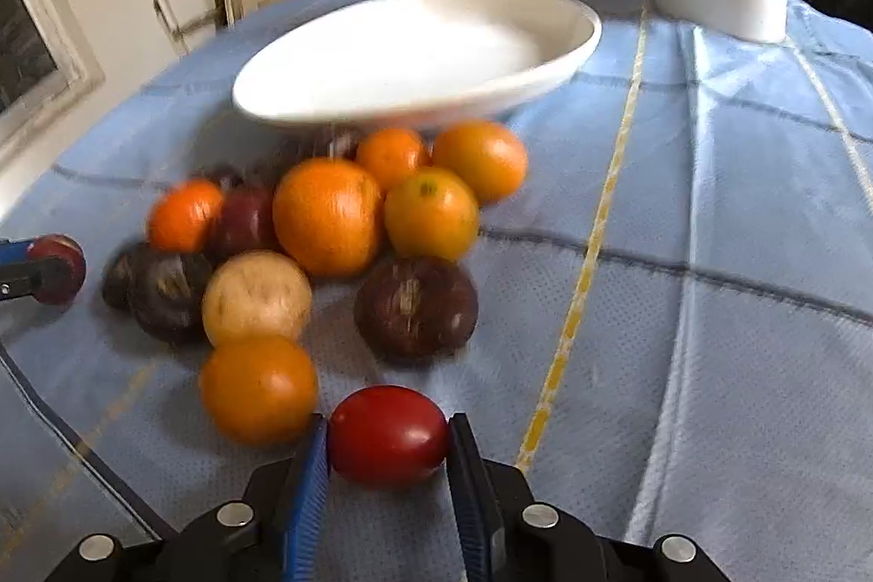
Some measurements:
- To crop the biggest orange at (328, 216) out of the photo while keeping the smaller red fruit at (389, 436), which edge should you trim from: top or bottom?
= top
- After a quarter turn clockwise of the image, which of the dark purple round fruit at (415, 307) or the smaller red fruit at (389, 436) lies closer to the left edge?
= the smaller red fruit
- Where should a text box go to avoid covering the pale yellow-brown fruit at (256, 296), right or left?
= right
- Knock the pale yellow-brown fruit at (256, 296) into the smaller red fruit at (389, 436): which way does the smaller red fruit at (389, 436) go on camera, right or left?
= right
